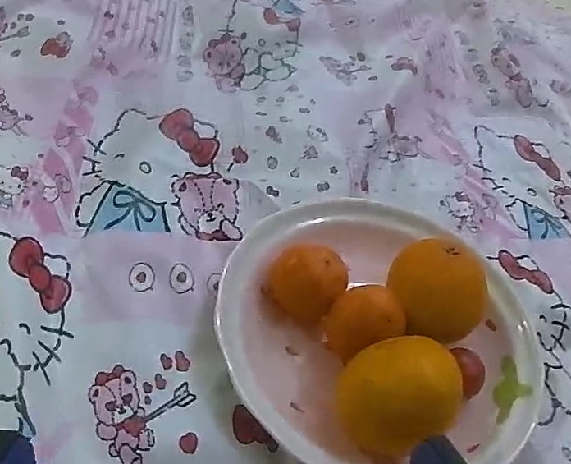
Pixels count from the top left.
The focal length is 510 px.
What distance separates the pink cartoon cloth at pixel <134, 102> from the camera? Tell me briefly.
Somewhere near 38.3 cm.

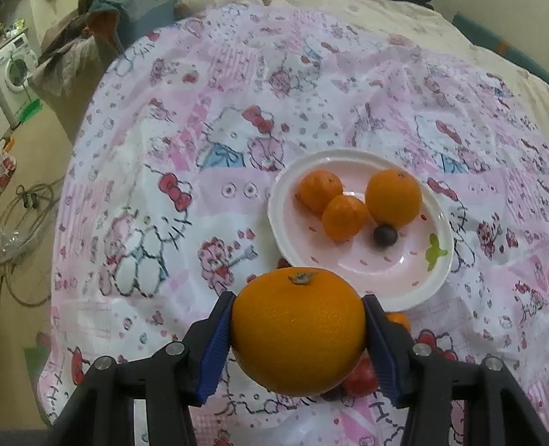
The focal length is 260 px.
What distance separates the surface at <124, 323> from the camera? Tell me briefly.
Somewhere near 17.6 cm.

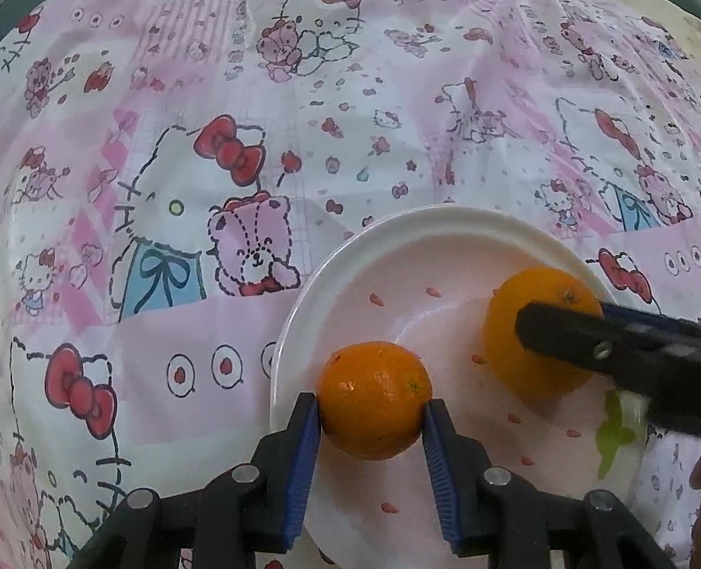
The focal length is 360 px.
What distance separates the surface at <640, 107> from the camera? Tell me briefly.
Somewhere near 25.9 cm.

